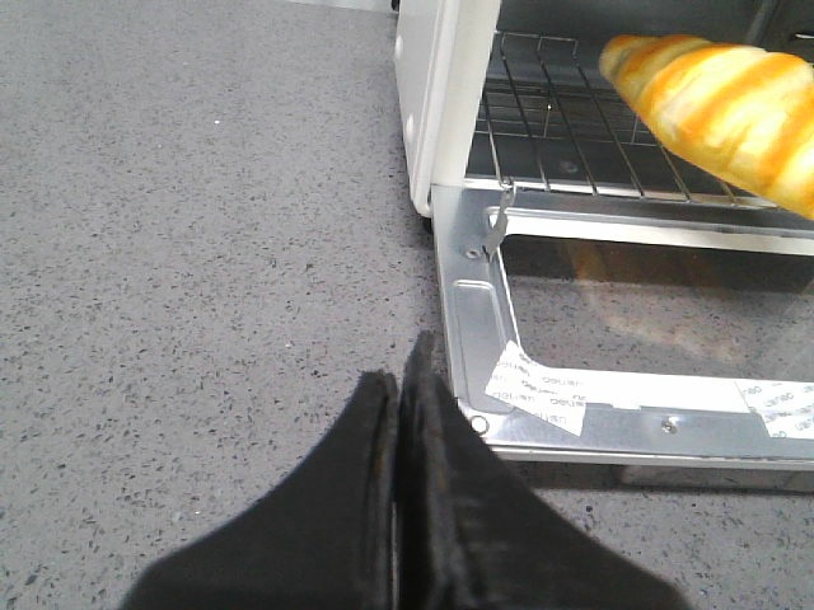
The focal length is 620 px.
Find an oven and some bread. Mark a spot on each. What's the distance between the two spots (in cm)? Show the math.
Oven: at (628, 298), depth ≈ 34.6 cm
Bread: at (730, 107), depth ≈ 28.9 cm
Gap across the image ≈ 9.3 cm
Depth gap = 34.6 - 28.9 = 5.7 cm
Distance = sqrt(gap across the image^2 + depth gap^2) = sqrt(9.3^2 + 5.7^2) = 10.9 cm
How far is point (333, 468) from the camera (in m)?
0.08
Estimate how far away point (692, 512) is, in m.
0.25
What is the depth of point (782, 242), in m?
0.34
